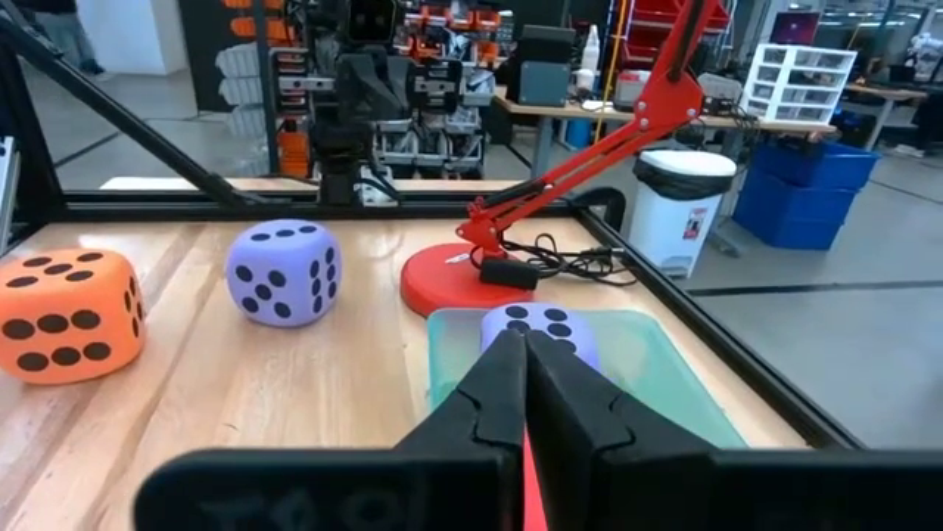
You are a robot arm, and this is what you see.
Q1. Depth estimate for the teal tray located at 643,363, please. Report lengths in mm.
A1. 384 mm, roughly.

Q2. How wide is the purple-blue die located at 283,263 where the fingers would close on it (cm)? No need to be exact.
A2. I'd estimate 10 cm.

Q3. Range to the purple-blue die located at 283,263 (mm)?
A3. It's roughly 419 mm from the lens.

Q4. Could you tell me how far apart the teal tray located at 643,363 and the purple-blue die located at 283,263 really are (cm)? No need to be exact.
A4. Estimated: 32 cm.

